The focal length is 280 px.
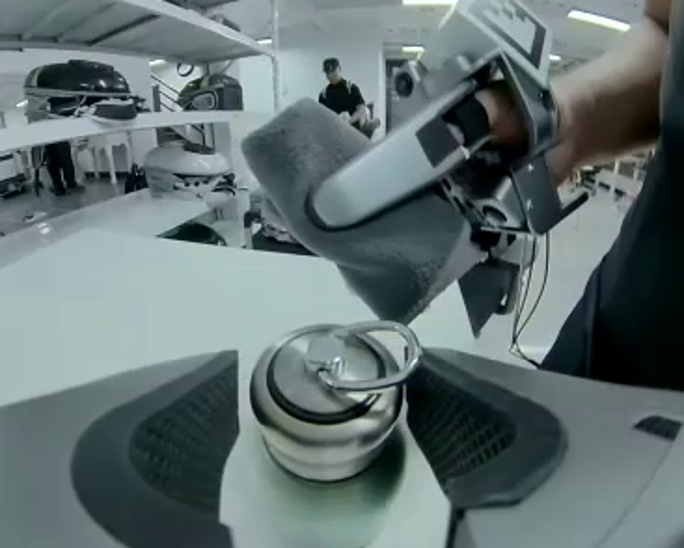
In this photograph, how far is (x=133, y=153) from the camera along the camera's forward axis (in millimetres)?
3149

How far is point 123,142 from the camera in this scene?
2.981m

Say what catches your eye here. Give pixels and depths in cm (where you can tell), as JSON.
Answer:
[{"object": "cloth", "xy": [390, 261], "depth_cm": 13.8}, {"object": "small steel drink container", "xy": [327, 411]}]

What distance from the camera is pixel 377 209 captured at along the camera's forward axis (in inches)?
5.11

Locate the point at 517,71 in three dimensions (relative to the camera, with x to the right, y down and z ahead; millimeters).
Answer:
(94, -100, 110)

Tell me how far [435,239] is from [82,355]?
0.360 meters

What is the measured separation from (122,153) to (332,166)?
4.556m

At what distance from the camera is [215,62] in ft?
4.979

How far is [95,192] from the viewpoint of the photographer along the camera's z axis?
276.5 centimetres

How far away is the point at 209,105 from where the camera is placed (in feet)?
4.444

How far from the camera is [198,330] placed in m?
0.297

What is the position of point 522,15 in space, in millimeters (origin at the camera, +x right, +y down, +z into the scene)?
(116, -149, 111)

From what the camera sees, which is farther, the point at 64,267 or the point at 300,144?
the point at 64,267

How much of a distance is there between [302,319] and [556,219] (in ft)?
0.857

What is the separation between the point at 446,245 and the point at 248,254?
375 millimetres

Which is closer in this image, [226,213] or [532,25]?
[532,25]

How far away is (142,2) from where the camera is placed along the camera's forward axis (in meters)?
0.516

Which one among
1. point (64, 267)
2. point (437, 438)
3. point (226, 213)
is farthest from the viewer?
point (226, 213)
